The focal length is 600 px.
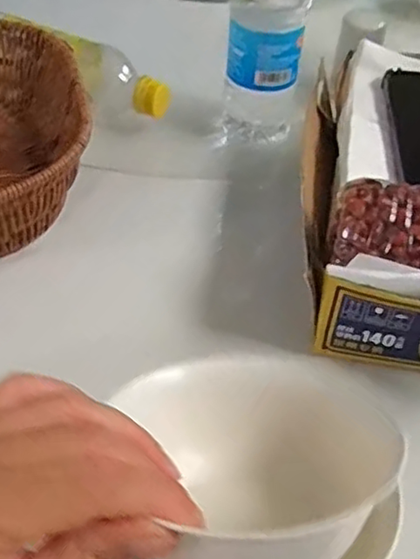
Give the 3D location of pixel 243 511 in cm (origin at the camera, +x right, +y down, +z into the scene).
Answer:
(1.4, 9.4, 23.6)

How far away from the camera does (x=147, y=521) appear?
16.7cm

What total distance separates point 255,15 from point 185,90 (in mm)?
145

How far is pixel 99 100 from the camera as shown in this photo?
0.596m

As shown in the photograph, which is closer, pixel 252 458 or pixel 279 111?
pixel 252 458

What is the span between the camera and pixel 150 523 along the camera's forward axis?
0.550 feet

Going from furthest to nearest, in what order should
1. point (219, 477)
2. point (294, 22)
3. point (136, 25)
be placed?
point (136, 25) → point (294, 22) → point (219, 477)

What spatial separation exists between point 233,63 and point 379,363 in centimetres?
28.9

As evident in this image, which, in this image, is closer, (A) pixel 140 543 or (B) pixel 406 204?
(A) pixel 140 543

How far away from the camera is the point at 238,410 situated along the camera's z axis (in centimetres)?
24.7

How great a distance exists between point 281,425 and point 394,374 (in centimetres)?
15.5

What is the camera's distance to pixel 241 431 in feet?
0.803

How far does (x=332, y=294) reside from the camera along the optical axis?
345mm

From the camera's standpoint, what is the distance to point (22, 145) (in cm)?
54.5

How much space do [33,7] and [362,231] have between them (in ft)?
2.122

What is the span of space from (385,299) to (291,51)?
0.268 metres

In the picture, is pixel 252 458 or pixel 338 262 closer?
pixel 252 458

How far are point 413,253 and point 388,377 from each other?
8.8 cm

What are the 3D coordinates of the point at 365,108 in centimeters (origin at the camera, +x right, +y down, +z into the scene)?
(11.6, -12.5, 47.5)

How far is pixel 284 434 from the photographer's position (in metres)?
0.244

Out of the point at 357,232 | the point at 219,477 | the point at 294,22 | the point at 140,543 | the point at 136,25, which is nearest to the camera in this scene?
the point at 140,543

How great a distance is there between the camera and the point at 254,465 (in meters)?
0.241

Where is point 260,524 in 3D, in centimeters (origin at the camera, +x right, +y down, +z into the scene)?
(2.0, 9.9, 23.4)
